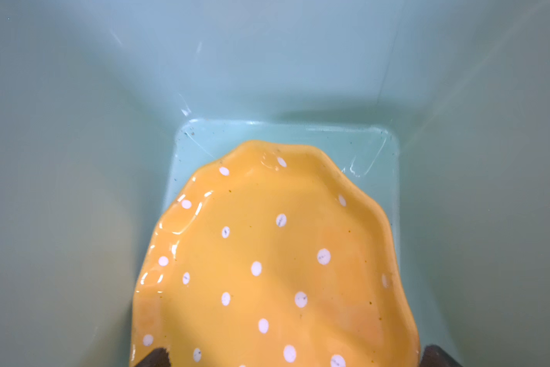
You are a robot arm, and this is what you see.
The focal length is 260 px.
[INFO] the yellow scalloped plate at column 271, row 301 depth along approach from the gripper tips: 2.9 in
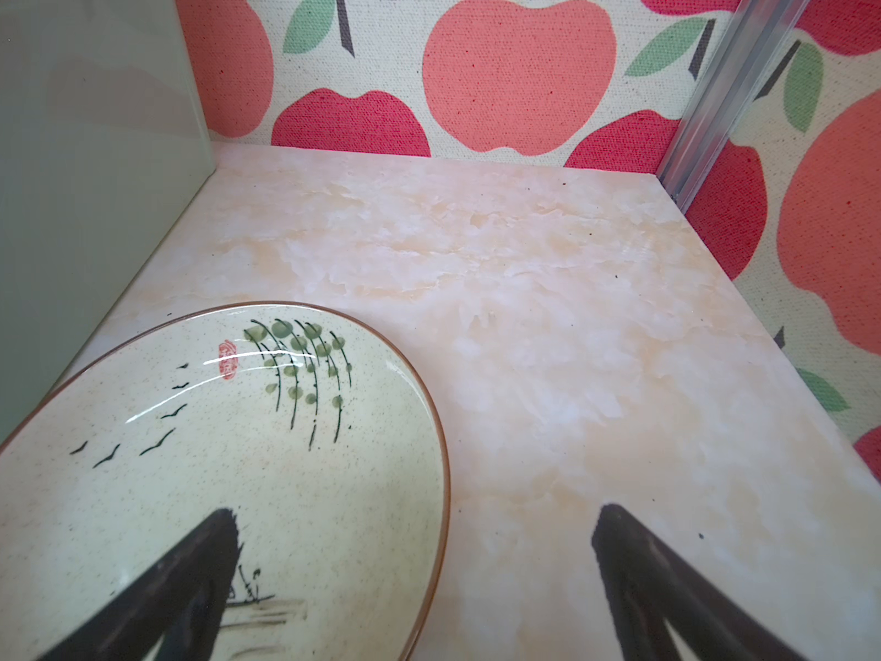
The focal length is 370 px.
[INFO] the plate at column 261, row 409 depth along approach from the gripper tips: 3.6 in
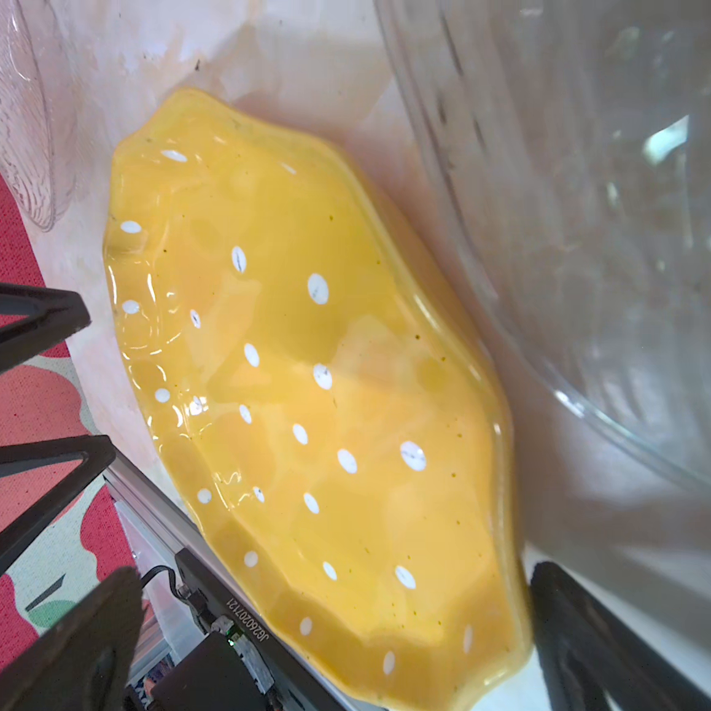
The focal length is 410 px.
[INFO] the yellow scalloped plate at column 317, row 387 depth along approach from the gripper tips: 1.9 in
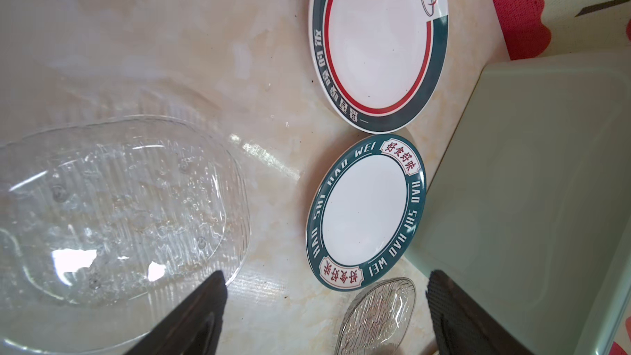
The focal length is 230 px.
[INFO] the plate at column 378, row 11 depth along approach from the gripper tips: 8.2 in
